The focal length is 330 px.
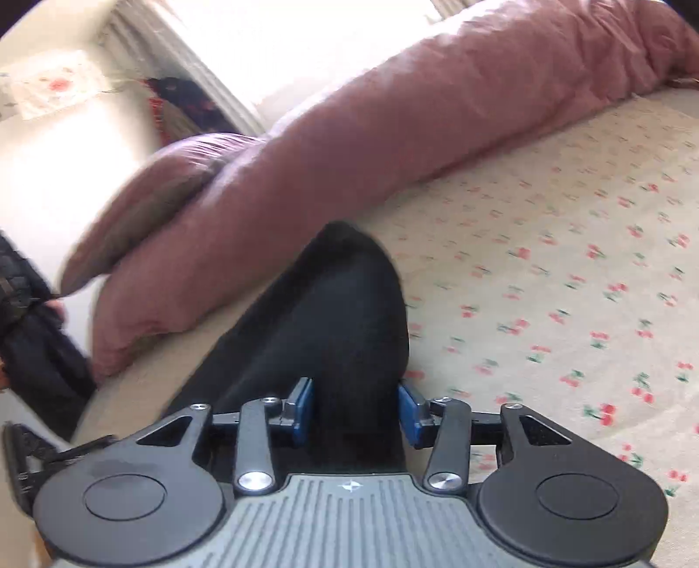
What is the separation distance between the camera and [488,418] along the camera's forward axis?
9.0 cm

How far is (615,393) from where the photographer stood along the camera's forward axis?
114 mm

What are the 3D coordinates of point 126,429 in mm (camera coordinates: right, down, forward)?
(-391, 208, 428)

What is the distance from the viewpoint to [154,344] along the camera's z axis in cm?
64.2

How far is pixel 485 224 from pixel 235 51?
243.1cm

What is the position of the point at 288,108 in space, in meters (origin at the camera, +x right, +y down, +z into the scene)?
(-0.460, -1.414, 1.949)

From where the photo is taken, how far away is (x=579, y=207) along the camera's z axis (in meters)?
0.209

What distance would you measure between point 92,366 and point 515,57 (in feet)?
3.849

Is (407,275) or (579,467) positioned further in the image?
(407,275)

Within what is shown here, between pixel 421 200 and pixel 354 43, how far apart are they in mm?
2013

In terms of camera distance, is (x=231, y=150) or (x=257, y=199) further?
(x=231, y=150)

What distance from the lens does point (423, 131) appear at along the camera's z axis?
13.84 inches

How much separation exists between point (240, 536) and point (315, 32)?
7.903 ft

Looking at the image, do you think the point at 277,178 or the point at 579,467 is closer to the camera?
the point at 579,467

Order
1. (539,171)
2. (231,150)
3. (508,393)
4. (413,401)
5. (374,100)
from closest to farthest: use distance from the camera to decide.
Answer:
(413,401) < (508,393) < (539,171) < (374,100) < (231,150)

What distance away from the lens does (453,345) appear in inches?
7.81

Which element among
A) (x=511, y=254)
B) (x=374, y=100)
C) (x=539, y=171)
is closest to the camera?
(x=511, y=254)

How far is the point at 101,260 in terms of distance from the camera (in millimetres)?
609

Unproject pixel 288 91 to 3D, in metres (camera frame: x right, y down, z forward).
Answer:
(-0.463, -1.519, 1.875)

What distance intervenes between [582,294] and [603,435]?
0.091 meters

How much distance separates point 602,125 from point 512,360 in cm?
34.1

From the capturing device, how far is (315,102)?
0.371 metres

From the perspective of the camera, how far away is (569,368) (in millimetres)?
140
